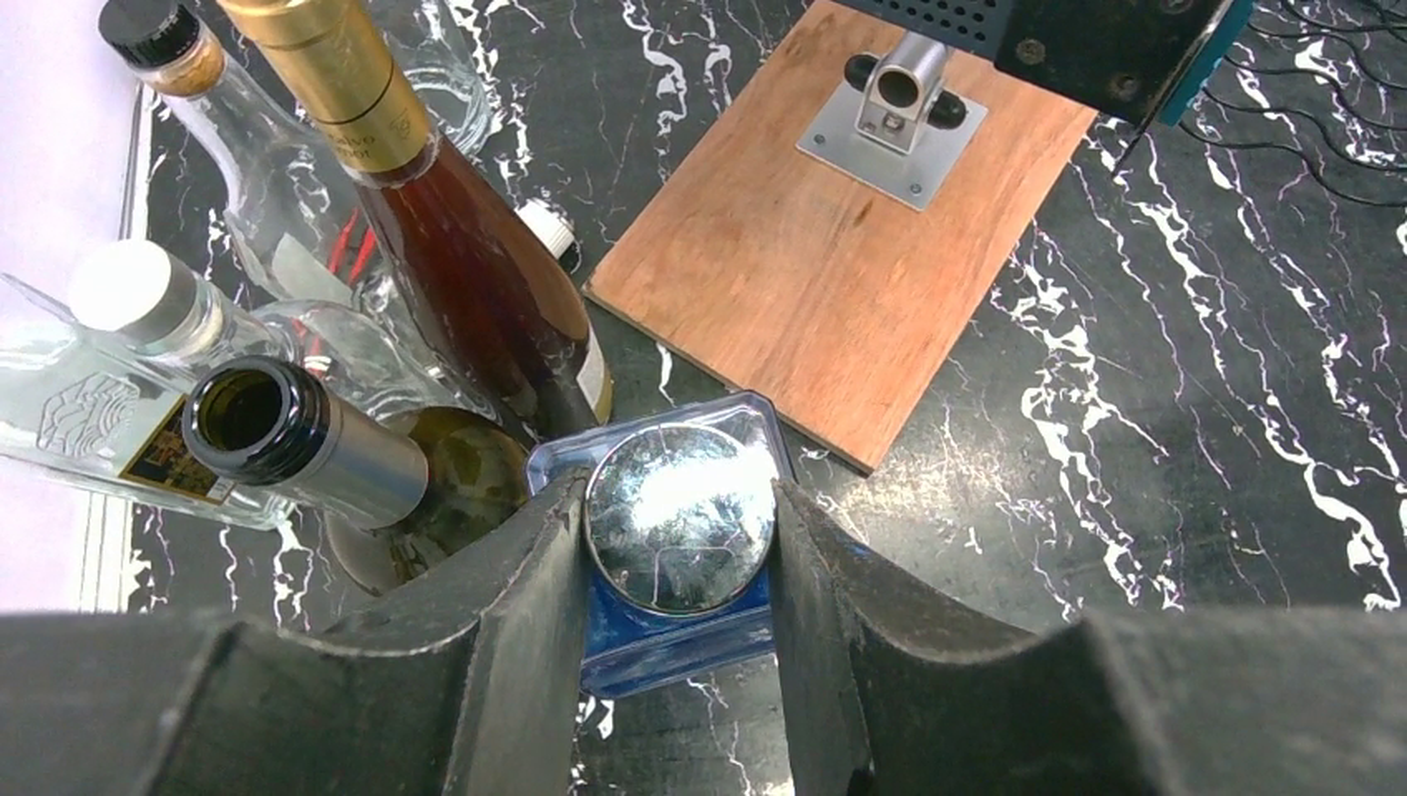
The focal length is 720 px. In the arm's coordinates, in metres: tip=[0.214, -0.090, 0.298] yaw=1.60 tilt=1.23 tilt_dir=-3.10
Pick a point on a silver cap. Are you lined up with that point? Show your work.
Silver cap: pixel (133, 289)
Spot straight below the gripper: (678, 490)
Error right in the image ≈ -0.174 m
Error up in the image ≈ 0.075 m
Image right, in the arm's axes = (cos(yaw), sin(yaw)) = (cos(1.60), sin(1.60)) = (-0.029, 1.000)
Image up, in the arm's axes = (-sin(yaw), cos(yaw)) = (-1.000, -0.029)
Move = error right * image right + error up * image up = -0.174 * (-0.029, 1.000) + 0.075 * (-1.000, -0.029) = (-0.070, -0.176) m
New position = tip + move = (0.214, -0.090) + (-0.070, -0.176) = (0.144, -0.266) m
Length of the move = sqrt((-0.070)^2 + (-0.176)^2) = 0.189 m
Lined up (within 0.02 m)? 0.189 >= 0.02, so no
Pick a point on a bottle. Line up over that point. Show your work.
Bottle: pixel (412, 481)
Spot straight below the gripper: (678, 490)
Error right in the image ≈ -0.082 m
Error up in the image ≈ 0.016 m
Image right, in the arm's axes = (cos(yaw), sin(yaw)) = (cos(1.60), sin(1.60)) = (-0.029, 1.000)
Image up, in the arm's axes = (-sin(yaw), cos(yaw)) = (-1.000, -0.029)
Move = error right * image right + error up * image up = -0.082 * (-0.029, 1.000) + 0.016 * (-1.000, -0.029) = (-0.014, -0.082) m
New position = tip + move = (0.214, -0.090) + (-0.014, -0.082) = (0.200, -0.172) m
Length of the move = sqrt((-0.014)^2 + (-0.082)^2) = 0.083 m
Lined up before the move (within 0.02 m)? 0.083 >= 0.02, so no
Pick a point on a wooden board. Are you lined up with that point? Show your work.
Wooden board: pixel (808, 289)
Spot straight below the gripper: (678, 490)
Error right in the image ≈ 0.075 m
Error up in the image ≈ 0.194 m
Image right, in the arm's axes = (cos(yaw), sin(yaw)) = (cos(1.60), sin(1.60)) = (-0.029, 1.000)
Image up, in the arm's axes = (-sin(yaw), cos(yaw)) = (-1.000, -0.029)
Move = error right * image right + error up * image up = 0.075 * (-0.029, 1.000) + 0.194 * (-1.000, -0.029) = (-0.196, 0.069) m
New position = tip + move = (0.214, -0.090) + (-0.196, 0.069) = (0.018, -0.021) m
Length of the move = sqrt((-0.196)^2 + 0.069^2) = 0.208 m
Lined up (within 0.02 m)? 0.208 >= 0.02, so no
